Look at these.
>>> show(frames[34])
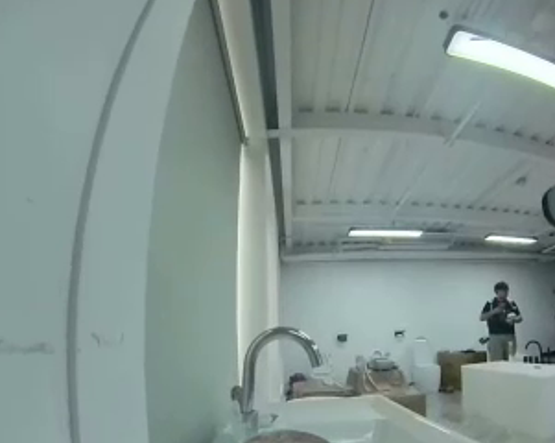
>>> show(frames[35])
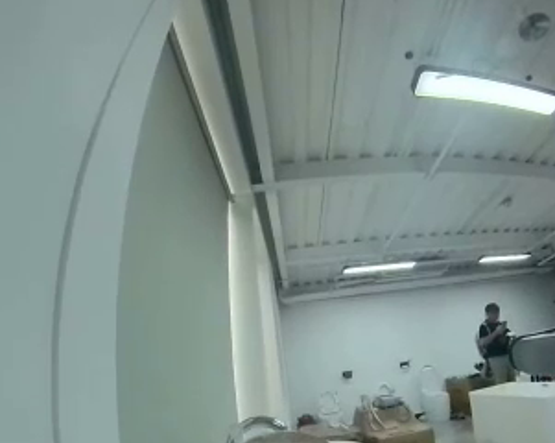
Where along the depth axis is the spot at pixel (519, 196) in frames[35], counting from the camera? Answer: 321 cm.
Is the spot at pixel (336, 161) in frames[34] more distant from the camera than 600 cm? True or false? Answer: False.
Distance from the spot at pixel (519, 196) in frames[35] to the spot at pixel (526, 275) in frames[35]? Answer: 294 cm.
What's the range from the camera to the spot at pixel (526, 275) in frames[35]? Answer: 473 cm.
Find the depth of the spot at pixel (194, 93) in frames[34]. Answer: 108 cm.
